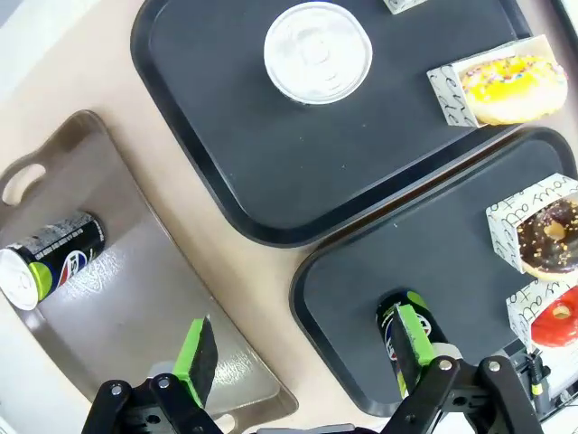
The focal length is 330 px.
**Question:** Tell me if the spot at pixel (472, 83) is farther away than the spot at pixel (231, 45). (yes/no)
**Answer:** no

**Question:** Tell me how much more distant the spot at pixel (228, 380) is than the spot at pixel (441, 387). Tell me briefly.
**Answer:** Around 0.273 m deeper.

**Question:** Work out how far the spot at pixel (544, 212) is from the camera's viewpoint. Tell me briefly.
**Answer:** About 0.240 m from the camera.

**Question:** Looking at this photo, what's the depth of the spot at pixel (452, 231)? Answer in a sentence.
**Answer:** That's 0.292 m.

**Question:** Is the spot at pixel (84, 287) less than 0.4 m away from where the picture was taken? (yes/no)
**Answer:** yes

